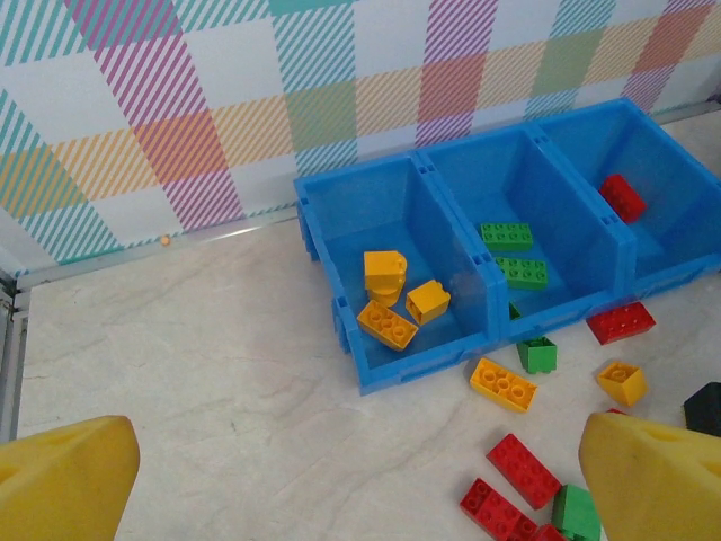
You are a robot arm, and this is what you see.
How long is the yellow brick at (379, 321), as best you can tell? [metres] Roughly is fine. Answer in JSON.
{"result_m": 0.06}

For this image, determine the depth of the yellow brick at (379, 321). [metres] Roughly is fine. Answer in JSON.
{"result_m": 0.50}

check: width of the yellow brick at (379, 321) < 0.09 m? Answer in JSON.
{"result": true}

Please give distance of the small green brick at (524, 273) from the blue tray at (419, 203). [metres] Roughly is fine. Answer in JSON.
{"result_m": 0.15}

